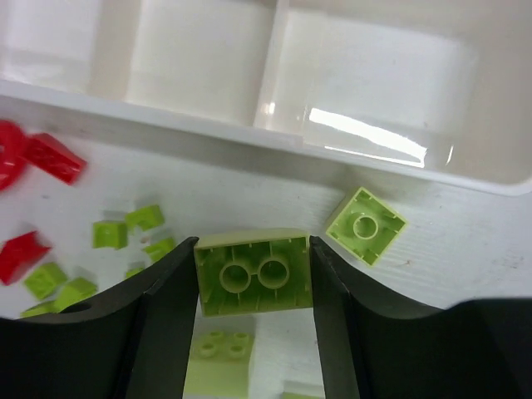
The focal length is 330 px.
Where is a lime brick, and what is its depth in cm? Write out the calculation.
Position in the image: (46, 278)
Edges: (36, 269), (54, 290)
Size in pixels = sqrt((54 - 36)^2 + (290 - 269)^2) = 28 px
Real size ≈ 1.7 cm
Depth = focal length * real size / size in pixels = 330 * 1.7 / 28 = 20.0 cm
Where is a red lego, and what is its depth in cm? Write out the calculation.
Position in the image: (45, 151)
Edges: (46, 171), (62, 143)
Size in pixels = sqrt((62 - 46)^2 + (171 - 143)^2) = 32 px
Real size ≈ 1.9 cm
Depth = focal length * real size / size in pixels = 330 * 1.9 / 32 = 19.6 cm
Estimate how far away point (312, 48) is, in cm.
18.8
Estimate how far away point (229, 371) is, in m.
0.173
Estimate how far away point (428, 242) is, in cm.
19.4
